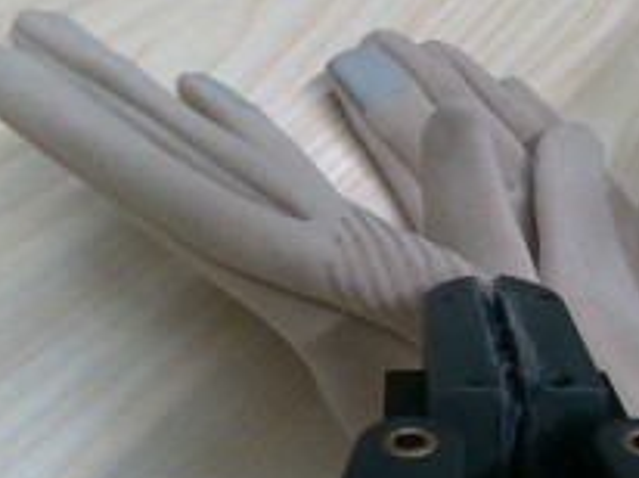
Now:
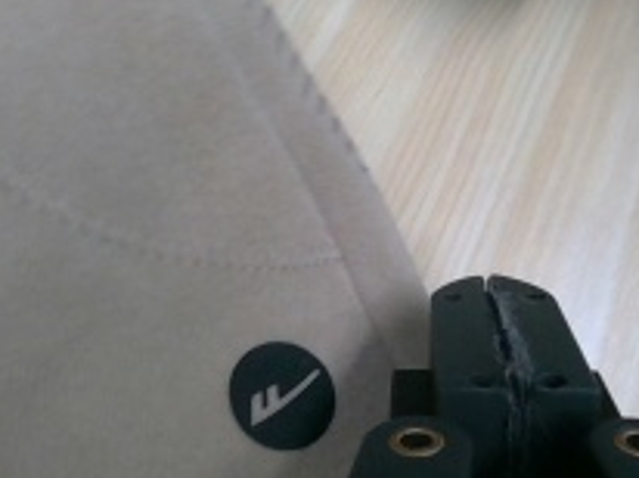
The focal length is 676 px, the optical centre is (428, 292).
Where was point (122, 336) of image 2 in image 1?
hidden
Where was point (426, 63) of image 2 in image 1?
out of view
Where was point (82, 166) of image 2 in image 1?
hidden
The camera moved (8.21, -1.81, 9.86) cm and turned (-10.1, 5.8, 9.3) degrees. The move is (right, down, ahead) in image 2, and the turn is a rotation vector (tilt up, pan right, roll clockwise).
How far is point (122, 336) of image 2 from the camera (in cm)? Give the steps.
Match in image 1: hidden, so can't triangulate
Depth ≈ 11.5 cm
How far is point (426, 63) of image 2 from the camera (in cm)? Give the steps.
Match in image 1: out of view, so can't triangulate
Depth ≈ 16.0 cm
